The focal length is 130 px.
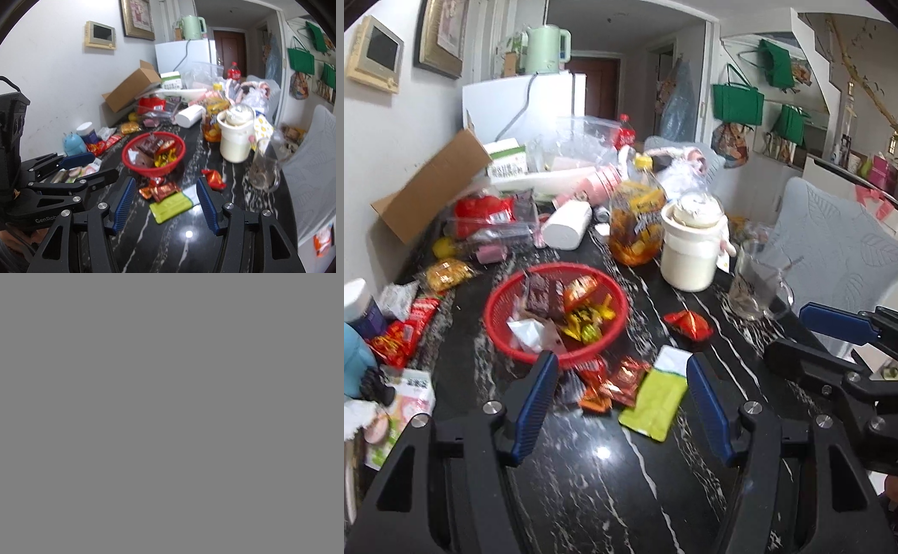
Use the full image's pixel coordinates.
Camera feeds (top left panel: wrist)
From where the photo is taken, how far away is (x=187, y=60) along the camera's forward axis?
0.964m

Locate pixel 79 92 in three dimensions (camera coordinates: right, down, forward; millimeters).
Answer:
(-385, -201, 470)

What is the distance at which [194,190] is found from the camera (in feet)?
0.967

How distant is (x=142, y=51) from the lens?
3.073ft

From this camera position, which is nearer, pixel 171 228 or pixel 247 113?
pixel 171 228

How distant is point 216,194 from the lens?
8.6 centimetres

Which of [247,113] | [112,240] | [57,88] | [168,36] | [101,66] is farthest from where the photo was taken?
[168,36]

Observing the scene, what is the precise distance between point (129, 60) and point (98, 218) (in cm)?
95.3

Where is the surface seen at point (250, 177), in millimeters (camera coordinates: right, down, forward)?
(213, 104, 287)

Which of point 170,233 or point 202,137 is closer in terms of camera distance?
point 170,233

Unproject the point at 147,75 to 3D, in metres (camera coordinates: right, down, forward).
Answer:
(-0.084, -0.261, 0.524)

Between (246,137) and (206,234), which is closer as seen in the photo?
(206,234)

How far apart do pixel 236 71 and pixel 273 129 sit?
54.7 cm

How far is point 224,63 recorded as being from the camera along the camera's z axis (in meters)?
3.133

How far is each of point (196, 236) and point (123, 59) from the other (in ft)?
3.075

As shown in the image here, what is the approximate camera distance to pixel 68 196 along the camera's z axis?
0.077 m

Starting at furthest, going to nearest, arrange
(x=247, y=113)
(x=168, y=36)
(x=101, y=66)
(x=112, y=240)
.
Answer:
(x=168, y=36)
(x=101, y=66)
(x=247, y=113)
(x=112, y=240)

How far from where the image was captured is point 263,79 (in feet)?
2.008

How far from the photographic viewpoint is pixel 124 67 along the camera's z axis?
0.756m

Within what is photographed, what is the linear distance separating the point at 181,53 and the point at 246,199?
3.528ft

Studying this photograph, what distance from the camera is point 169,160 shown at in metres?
0.357

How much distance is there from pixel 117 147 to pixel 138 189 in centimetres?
24.2

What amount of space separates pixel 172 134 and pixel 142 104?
295 mm
